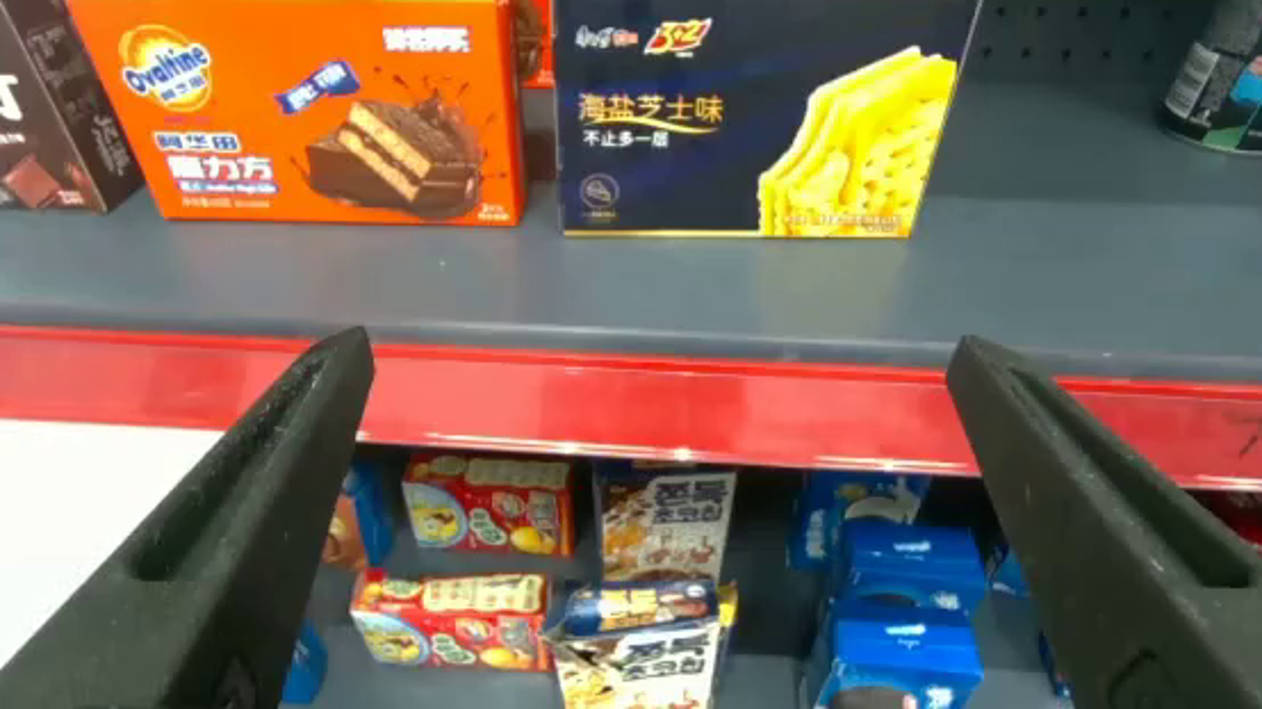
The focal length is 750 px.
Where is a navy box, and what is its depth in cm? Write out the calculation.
Location: (755, 96)
Edges: (559, 111), (944, 111)
Apparent size = 944 − 559 = 385 px
True size ≈ 15.8 cm
Distance from the camera = focal length × true size ÷ apparent size = 750 × 15.8 ÷ 385 = 30.8 cm
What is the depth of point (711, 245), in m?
0.341
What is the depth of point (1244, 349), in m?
0.291
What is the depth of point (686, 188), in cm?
32.8
